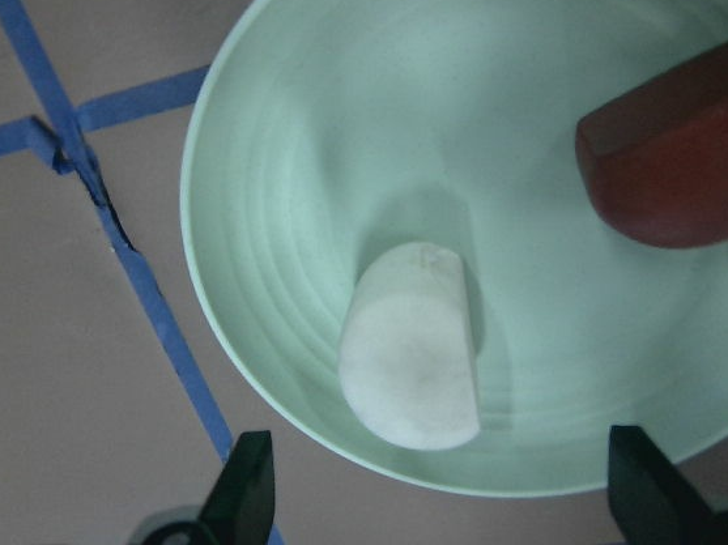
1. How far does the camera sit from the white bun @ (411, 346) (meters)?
Approximately 0.178m.
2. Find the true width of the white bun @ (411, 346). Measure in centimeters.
Approximately 4.0cm.
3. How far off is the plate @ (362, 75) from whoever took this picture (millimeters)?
Approximately 179mm.
